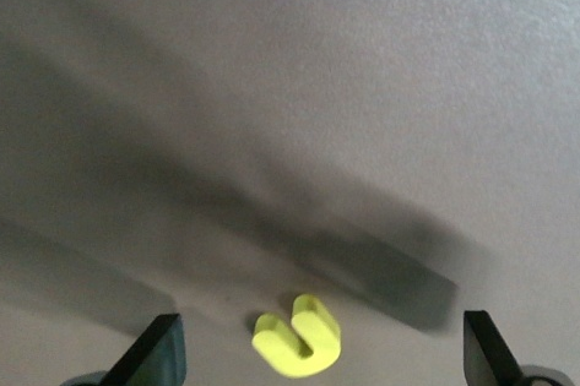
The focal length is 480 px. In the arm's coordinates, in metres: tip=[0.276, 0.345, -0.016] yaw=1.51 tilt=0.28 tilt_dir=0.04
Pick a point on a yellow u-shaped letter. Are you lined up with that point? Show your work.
Yellow u-shaped letter: at (298, 336)
Going straight down, the gripper lands at: (324, 317)
Error right in the picture ≈ -0.008 m
Error up in the picture ≈ 0.002 m
Picture right, in the arm's axes = (cos(yaw), sin(yaw)) = (cos(1.51), sin(1.51)) = (0.061, 0.998)
Picture up, in the arm's axes = (-sin(yaw), cos(yaw)) = (-0.998, 0.061)
Move = error right * picture right + error up * picture up = -0.008 * (0.061, 0.998) + 0.002 * (-0.998, 0.061) = (-0.002, -0.008) m
Goal = tip + move = (0.276, 0.345) + (-0.002, -0.008) = (0.274, 0.337) m
Distance to move = sqrt((-0.002)^2 + (-0.008)^2) = 0.008 m
Lined up (within 0.02 m)? 0.008 < 0.02, so yes
